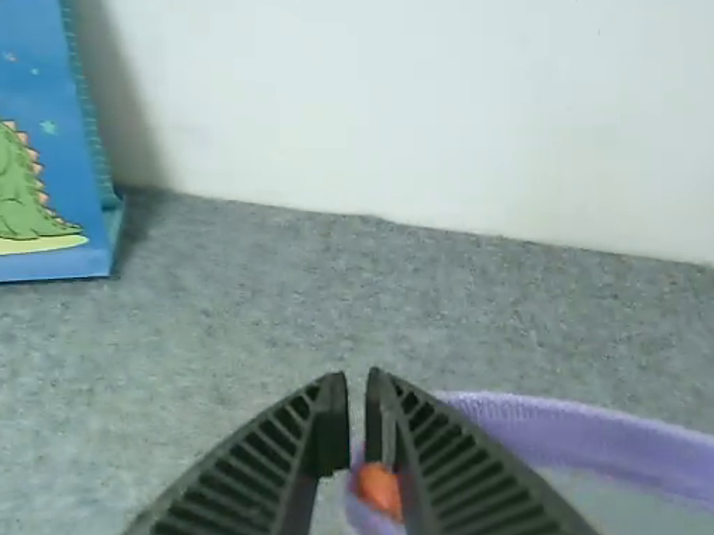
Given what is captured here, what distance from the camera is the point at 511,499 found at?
90mm

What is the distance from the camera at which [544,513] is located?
87 mm

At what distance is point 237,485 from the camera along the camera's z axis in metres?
0.097

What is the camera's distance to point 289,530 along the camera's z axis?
0.095m

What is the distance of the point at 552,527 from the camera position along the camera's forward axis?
0.085 m

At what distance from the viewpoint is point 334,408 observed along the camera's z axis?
0.391ft

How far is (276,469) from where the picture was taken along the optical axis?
0.331 feet

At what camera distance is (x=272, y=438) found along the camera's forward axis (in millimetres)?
111

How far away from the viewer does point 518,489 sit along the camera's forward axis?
0.300ft

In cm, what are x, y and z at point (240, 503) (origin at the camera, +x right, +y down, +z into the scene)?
(-1.7, 3.5, 9.5)
